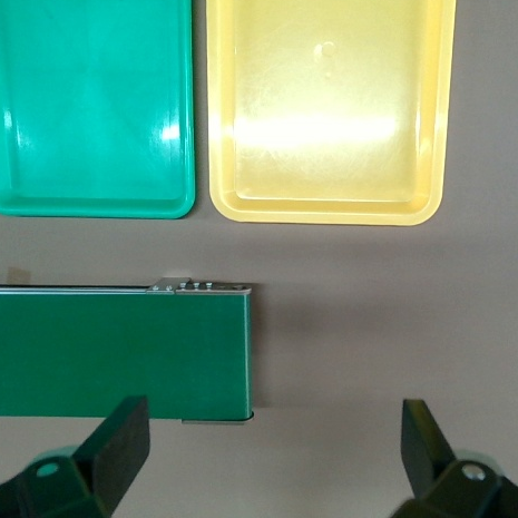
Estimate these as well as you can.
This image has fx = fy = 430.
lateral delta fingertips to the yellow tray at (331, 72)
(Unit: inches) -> Roughly 1.6 inches to the right for the yellow tray.
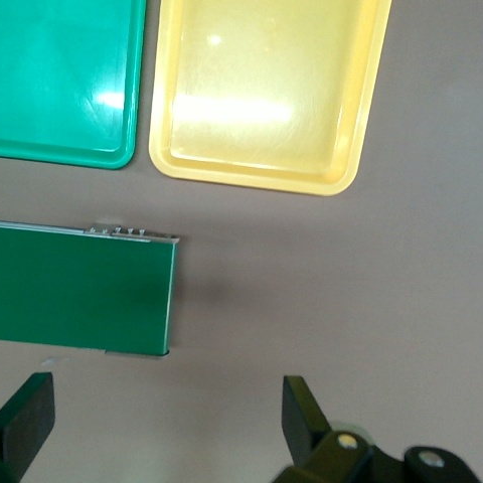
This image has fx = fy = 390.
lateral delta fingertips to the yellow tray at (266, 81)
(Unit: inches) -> Roughly 4.0 inches to the right for the yellow tray.
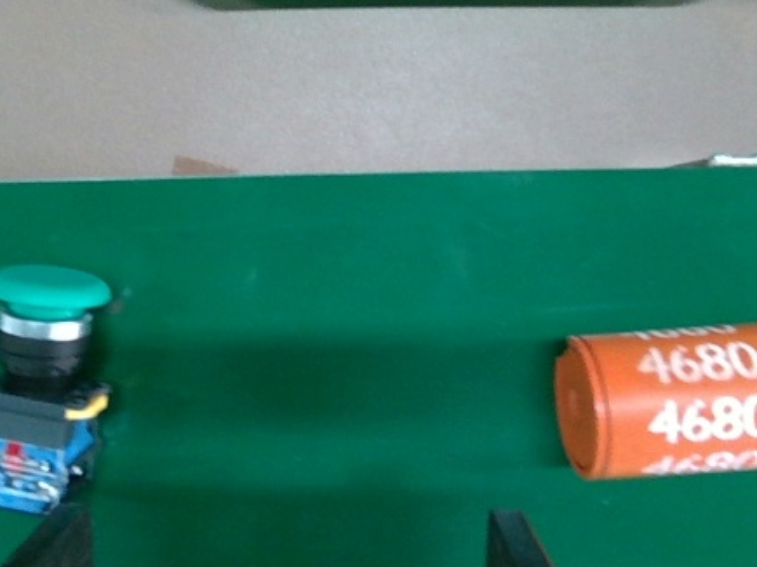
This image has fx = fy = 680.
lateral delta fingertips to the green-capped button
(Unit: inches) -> Roughly 3.5 inches to the left for the green-capped button.
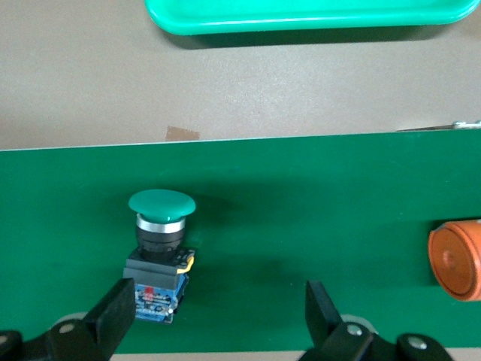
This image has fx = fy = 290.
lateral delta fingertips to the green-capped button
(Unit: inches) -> Roughly 1.5 inches to the left for the green-capped button.
